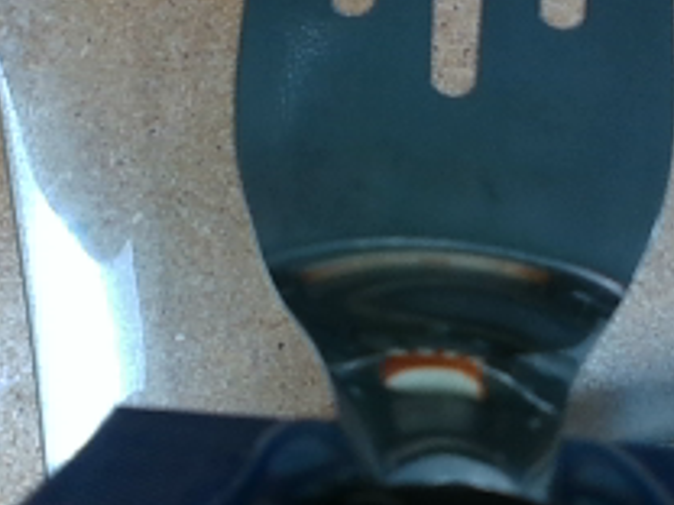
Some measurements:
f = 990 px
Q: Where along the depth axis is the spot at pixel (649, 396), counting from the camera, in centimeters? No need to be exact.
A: 26cm.
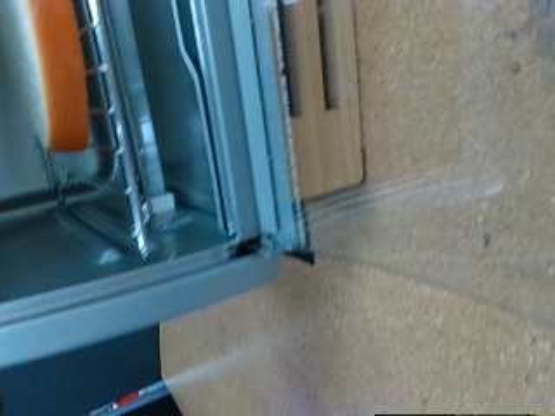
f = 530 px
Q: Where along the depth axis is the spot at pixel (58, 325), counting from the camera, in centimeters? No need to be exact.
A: 24cm.
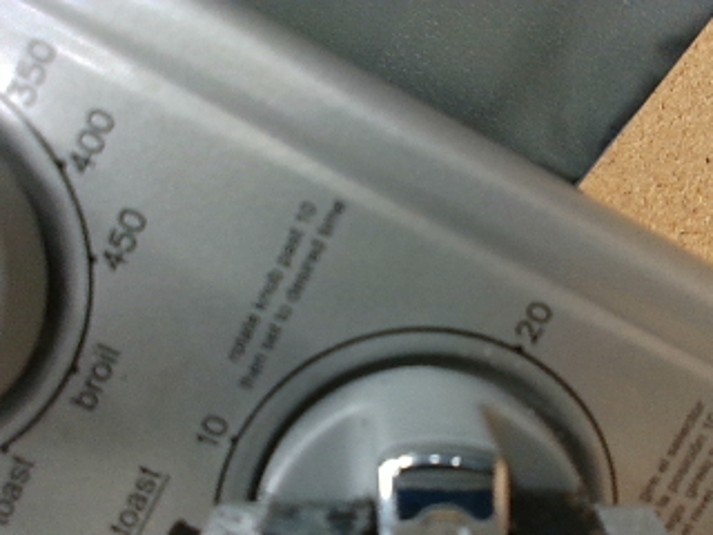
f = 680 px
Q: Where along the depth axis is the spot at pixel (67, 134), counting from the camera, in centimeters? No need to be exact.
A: 6cm.
